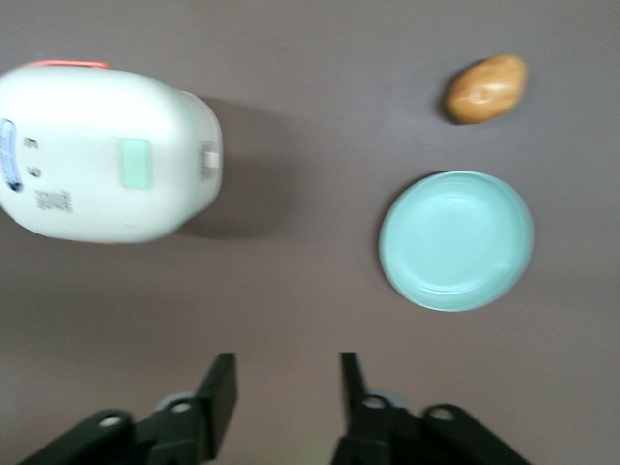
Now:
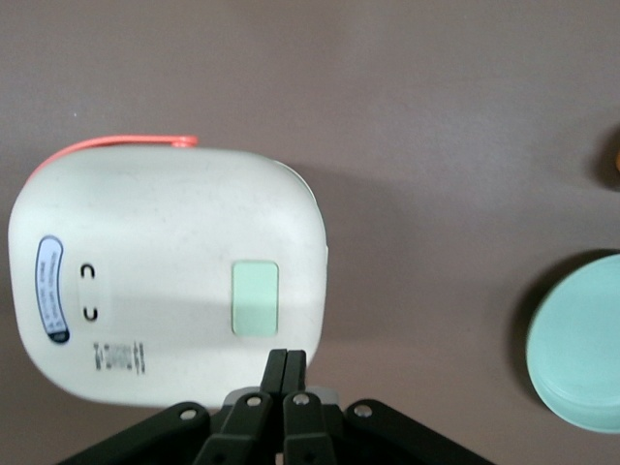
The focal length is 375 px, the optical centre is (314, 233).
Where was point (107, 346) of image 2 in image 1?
[46, 194]
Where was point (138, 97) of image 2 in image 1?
[87, 42]
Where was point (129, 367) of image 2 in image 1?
[61, 209]
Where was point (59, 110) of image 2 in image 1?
[28, 50]
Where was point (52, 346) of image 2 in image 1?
[12, 193]
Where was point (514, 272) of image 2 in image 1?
[377, 187]
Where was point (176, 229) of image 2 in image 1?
[86, 117]
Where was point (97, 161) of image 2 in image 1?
[37, 74]
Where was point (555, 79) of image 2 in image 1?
[405, 35]
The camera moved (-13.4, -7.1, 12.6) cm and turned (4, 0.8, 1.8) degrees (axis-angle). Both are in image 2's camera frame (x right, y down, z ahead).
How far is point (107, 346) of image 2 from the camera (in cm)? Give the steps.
Same point in image 1: (46, 194)
Lens distortion: small
With the camera's turn undone = (46, 194) rotated by (-4, -0.8, -1.8) degrees = (38, 229)
Shift in y = 229 - 346 = -117 px
Pixels from centre = 229 - 233 = -4 px
Depth = (focal length * move down - pixels from centre * move ahead) / shift = (375 * (-7.1) - (-4) * 12.6) / (-117) = (-2662.5 - (-50.4)) / (-117) = -2612.1 / (-117) = 22.3 cm
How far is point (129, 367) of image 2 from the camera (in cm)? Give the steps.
Same point in image 1: (61, 209)
Lens distortion: small
With the camera's turn undone = (61, 209) rotated by (-4, -0.8, -1.8) degrees = (53, 243)
Shift in y = 243 - 367 = -124 px
Pixels from centre = 243 - 233 = 10 px
Depth = (focal length * move down - pixels from centre * move ahead) / shift = (375 * (-7.1) - 10 * 12.6) / (-124) = (-2662.5 - 126) / (-124) = -2788.5 / (-124) = 22.5 cm
